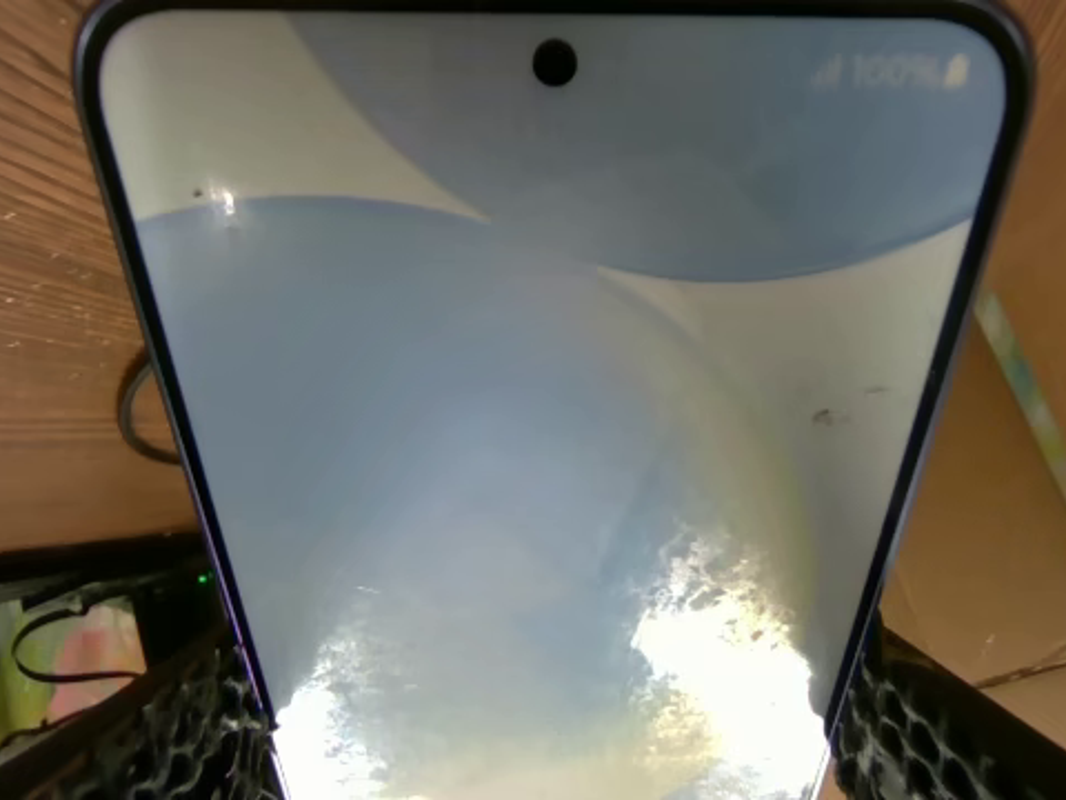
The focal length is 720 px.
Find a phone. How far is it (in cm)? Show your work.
Pixel: (554, 245)
Opposite edges: (167, 399), (940, 399)
Size in pixels = 940 − 167 = 773 px
True size ≈ 7.5 cm
Distance from the camera = focal length × true size ÷ size in pixels = 720 × 7.5 ÷ 773 = 7.0 cm
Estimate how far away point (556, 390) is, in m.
0.070
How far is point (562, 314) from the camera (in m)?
0.067
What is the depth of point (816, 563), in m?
0.079
